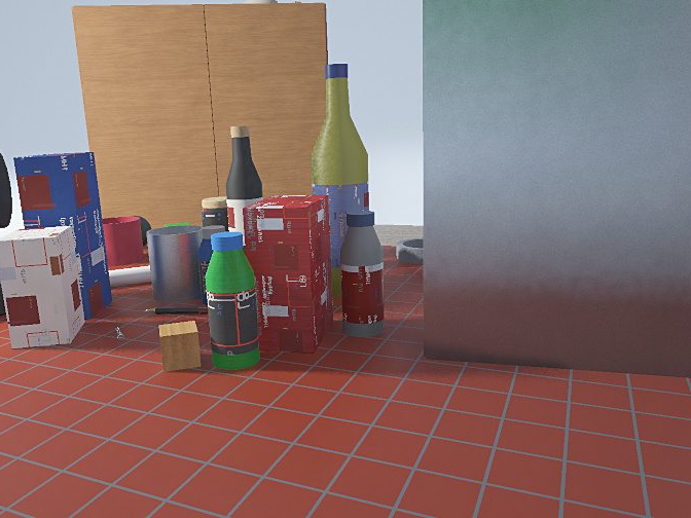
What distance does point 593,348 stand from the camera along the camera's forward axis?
53.6cm

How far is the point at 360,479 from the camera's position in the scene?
38.2 centimetres

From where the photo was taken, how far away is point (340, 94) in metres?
0.753

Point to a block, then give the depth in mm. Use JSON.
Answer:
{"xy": [179, 345], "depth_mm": 556}

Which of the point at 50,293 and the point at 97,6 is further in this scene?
the point at 97,6

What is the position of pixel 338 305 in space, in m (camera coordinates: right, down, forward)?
(-0.009, 0.060, 0.750)

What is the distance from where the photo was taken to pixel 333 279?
2.575ft

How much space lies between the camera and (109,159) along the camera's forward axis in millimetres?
1749

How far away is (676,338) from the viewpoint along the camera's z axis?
51.9cm

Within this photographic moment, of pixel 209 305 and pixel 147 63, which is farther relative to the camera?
pixel 147 63

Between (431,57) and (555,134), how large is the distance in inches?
4.85

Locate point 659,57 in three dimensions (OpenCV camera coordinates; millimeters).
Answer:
(243, -157, 475)

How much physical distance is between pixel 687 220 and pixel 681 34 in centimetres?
14.5

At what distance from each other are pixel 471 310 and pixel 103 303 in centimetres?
48.8

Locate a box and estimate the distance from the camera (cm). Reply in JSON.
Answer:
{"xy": [40, 286], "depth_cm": 61.7}

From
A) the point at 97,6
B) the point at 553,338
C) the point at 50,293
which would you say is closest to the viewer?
the point at 553,338

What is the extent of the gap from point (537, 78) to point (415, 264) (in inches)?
19.15

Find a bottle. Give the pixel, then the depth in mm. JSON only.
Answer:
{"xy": [231, 304], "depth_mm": 544}

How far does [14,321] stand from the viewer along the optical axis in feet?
2.029

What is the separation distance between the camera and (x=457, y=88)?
1.683 feet
